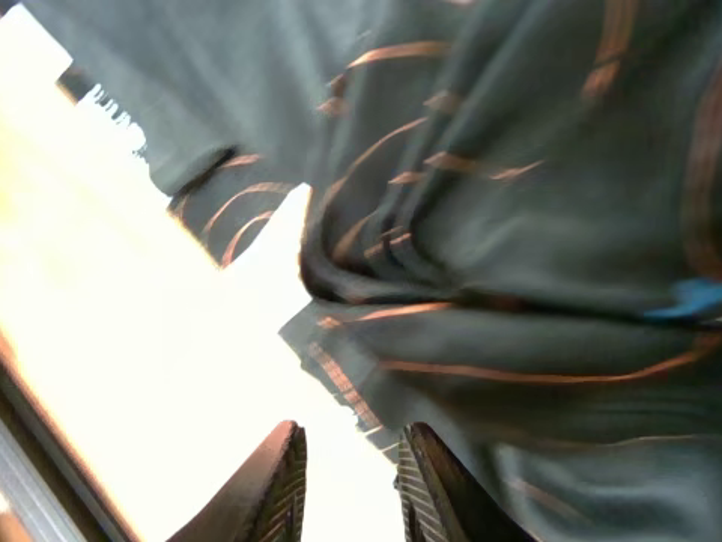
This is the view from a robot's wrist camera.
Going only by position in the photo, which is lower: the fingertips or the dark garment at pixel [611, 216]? the fingertips
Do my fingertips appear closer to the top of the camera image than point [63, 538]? yes
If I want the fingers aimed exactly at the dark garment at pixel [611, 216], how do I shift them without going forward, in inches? 1.7 in right, 1.8 in up
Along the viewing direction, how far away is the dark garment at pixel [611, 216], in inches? 3.2 in
